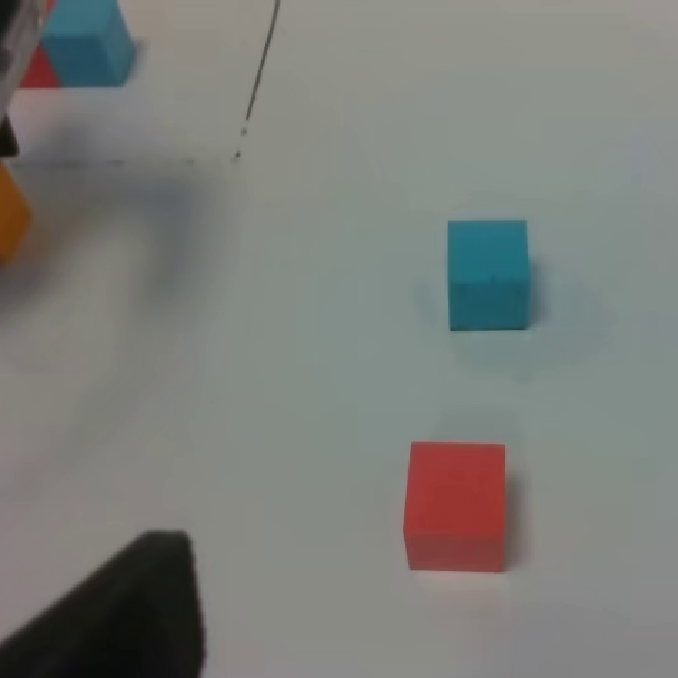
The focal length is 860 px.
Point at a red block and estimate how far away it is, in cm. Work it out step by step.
Location: (456, 503)
Opposite edges: (455, 443), (455, 570)
Apparent size = 570 - 443 = 127 px
Real size ≈ 5.0 cm
Distance = focal length * real size / apparent size = 860 * 5.0 / 127 = 33.9 cm
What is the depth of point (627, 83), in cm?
53.5
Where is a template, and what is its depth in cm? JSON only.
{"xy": [82, 40], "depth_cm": 51.5}
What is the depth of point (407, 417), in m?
0.388
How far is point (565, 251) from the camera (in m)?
0.449
